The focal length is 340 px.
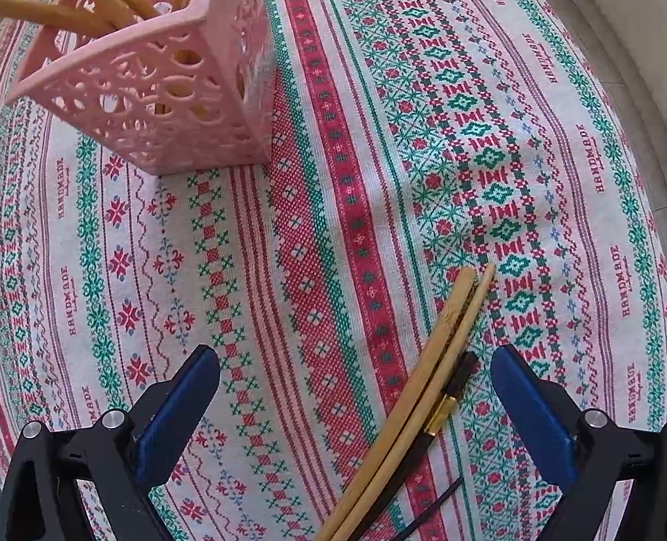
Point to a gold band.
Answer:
(445, 402)

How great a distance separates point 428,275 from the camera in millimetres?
131

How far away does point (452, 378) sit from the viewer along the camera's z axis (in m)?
0.126

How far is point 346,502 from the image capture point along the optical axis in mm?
122

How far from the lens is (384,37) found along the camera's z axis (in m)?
0.138

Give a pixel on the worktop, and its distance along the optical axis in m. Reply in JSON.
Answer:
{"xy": [303, 228], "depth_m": 0.136}

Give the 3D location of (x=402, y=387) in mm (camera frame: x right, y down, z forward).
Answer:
(28, 48, 129)

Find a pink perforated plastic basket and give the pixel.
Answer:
(167, 80)

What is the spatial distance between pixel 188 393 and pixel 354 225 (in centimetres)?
8.8

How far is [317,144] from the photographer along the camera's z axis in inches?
5.40

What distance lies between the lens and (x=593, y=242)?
0.403 feet

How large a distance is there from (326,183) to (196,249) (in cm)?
6.2

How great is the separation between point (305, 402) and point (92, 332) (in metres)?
0.114

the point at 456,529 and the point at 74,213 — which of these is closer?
the point at 456,529

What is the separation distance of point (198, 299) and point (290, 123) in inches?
3.38

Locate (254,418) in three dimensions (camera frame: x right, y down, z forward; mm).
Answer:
(-34, 62, 130)

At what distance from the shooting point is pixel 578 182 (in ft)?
0.408

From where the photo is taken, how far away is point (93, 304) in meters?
0.138
